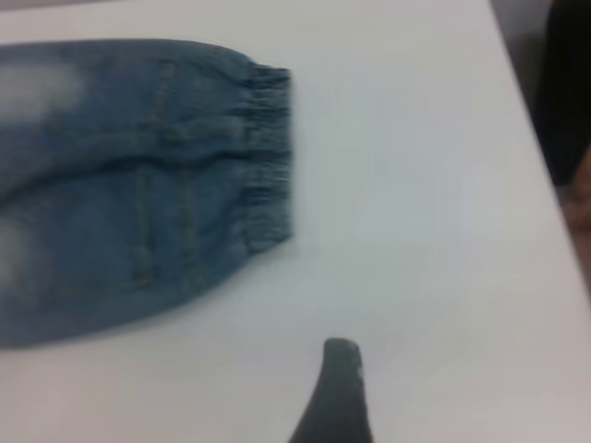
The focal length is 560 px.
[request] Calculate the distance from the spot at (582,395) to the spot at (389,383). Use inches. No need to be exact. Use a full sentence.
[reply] The distance of the spot at (582,395) from the spot at (389,383) is about 5 inches.
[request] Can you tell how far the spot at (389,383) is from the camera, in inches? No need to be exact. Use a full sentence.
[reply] The distance between the camera and the spot at (389,383) comes out to 16 inches.
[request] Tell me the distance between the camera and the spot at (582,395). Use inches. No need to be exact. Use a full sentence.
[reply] In this image, the depth of the spot at (582,395) is roughly 16 inches.
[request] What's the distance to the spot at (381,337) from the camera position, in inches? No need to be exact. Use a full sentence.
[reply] As far as I can tell, the spot at (381,337) is 17 inches from the camera.
